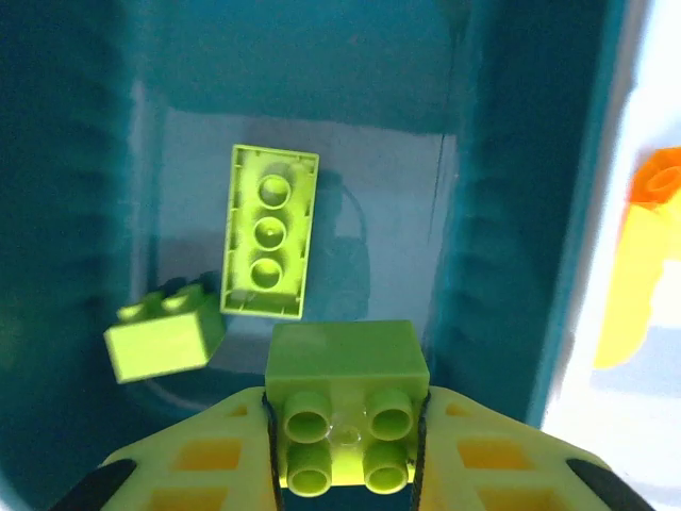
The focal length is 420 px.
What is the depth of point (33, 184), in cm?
12.0
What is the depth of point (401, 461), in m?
0.085
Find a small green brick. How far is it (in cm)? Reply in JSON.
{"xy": [171, 334], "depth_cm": 14.4}
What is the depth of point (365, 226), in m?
0.174
